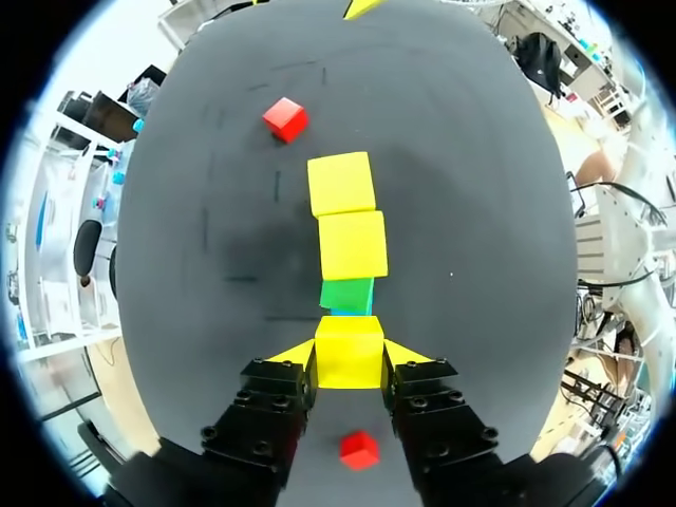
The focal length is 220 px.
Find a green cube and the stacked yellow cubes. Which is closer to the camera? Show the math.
Green cube: pixel (348, 296), depth ≈ 13.1 cm
Stacked yellow cubes: pixel (354, 244), depth ≈ 10.2 cm
Comparison: 10.2 < 13.1
Answer: stacked yellow cubes
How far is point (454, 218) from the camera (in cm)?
18.9
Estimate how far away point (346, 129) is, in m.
0.20
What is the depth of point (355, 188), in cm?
10.3
